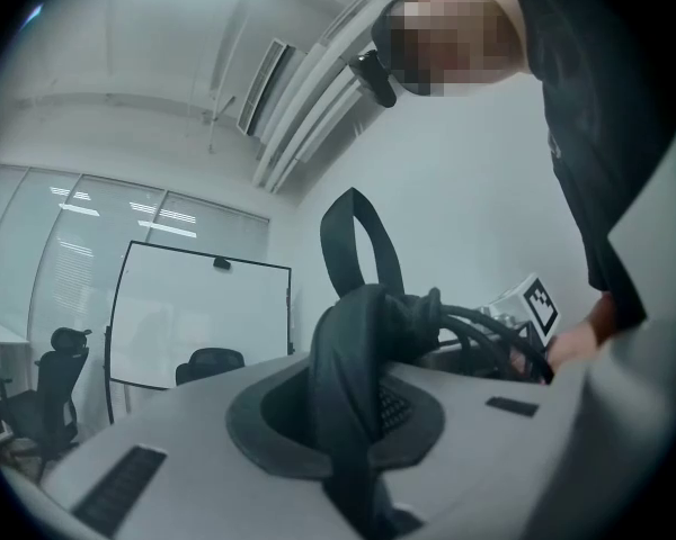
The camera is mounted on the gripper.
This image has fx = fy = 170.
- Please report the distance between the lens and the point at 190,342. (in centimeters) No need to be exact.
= 84
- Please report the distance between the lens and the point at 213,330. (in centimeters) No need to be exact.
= 95
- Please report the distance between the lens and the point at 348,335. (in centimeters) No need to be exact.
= 8
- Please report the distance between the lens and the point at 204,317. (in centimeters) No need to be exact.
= 93
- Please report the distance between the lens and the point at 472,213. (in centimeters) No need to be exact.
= 58
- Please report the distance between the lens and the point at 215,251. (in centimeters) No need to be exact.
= 135
